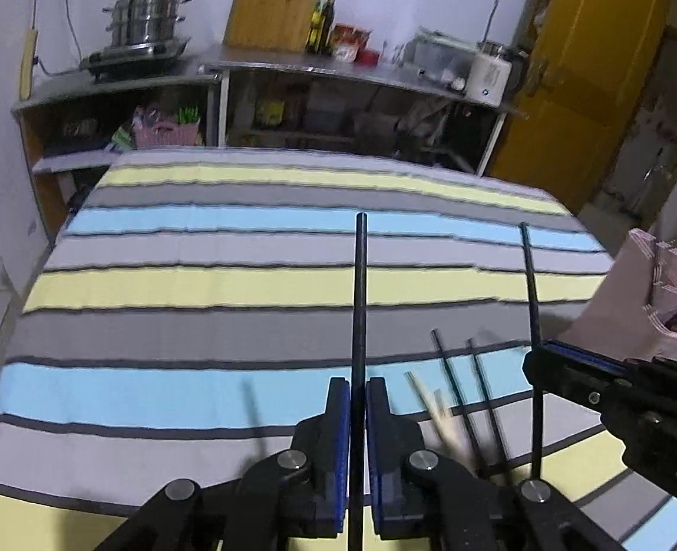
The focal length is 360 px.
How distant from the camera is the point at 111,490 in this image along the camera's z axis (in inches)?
6.19

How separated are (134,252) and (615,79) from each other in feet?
6.638

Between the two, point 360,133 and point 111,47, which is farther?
point 360,133

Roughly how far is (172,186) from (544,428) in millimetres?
463

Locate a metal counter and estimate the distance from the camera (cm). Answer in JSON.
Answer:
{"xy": [305, 62], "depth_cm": 107.1}

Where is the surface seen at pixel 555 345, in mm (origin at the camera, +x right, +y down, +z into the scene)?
(101, 32, 145)

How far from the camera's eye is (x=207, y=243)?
33.2 centimetres

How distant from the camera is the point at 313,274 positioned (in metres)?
0.326

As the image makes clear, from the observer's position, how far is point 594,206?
2733 millimetres

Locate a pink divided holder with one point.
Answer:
(658,309)

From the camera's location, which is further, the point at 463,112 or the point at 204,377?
the point at 463,112

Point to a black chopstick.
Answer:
(359,295)

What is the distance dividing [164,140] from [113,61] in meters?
0.329

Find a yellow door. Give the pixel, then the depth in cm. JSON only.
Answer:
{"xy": [600, 59], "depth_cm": 111.8}

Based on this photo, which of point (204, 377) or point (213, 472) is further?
point (204, 377)

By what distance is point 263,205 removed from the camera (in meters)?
0.396

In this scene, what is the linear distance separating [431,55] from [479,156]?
0.474 m

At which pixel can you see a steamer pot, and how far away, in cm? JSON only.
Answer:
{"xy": [146, 20], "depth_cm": 82.9}

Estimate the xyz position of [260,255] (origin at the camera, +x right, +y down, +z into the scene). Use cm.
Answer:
(-7.3, -1.9, 33.3)

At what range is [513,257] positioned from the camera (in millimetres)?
412

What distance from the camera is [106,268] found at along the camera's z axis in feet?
0.930

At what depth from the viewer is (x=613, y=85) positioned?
1219 mm

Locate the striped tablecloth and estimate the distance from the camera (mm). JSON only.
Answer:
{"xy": [199, 289], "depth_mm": 288}
